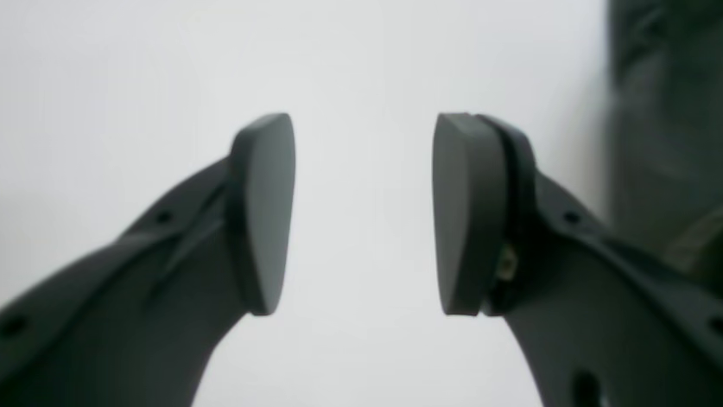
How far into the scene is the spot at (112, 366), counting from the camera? 6.6 centimeters
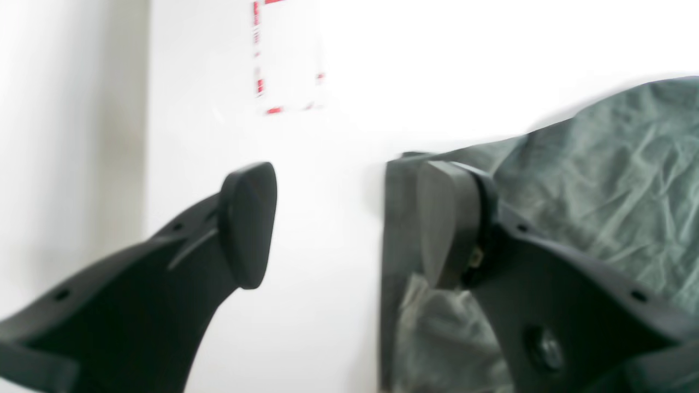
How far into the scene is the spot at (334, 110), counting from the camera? 34.9 centimeters
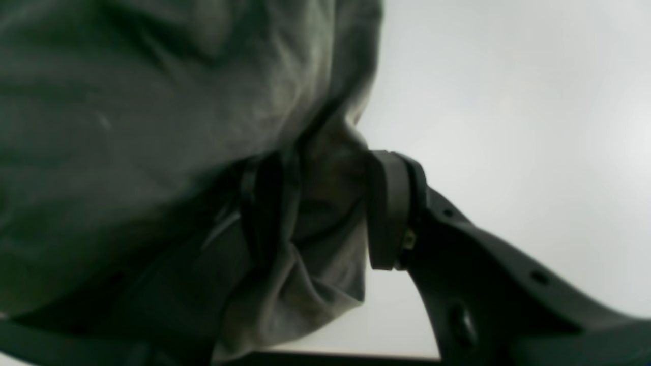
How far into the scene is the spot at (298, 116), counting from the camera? 10.8 centimeters
